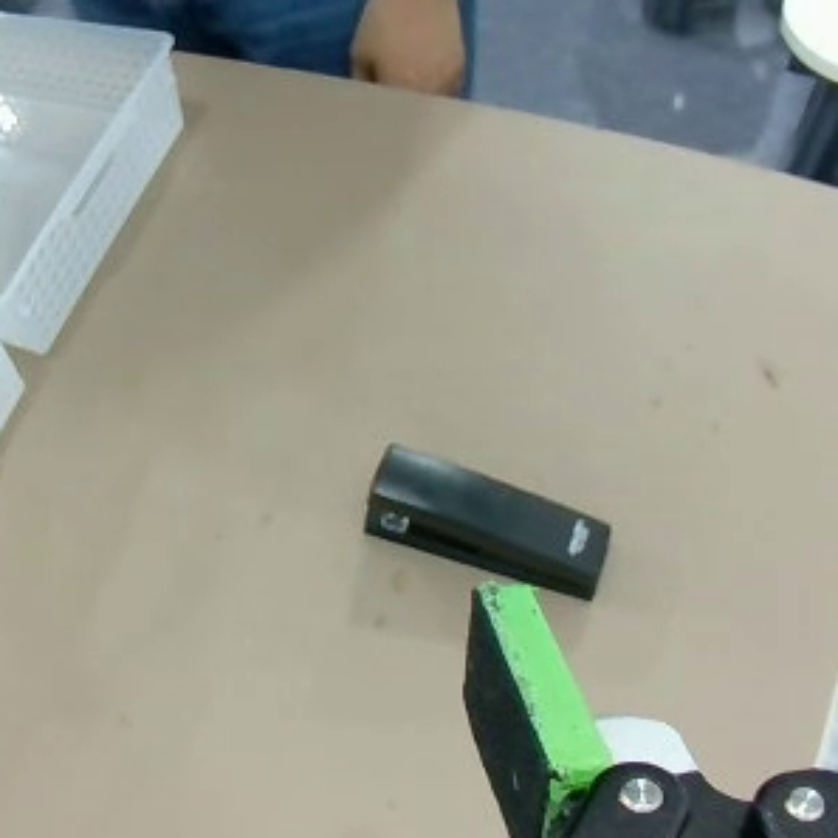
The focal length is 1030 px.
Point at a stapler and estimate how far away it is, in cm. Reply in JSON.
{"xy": [489, 523], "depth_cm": 45.3}
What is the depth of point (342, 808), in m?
0.445
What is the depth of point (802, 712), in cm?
42.1
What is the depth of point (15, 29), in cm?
65.9
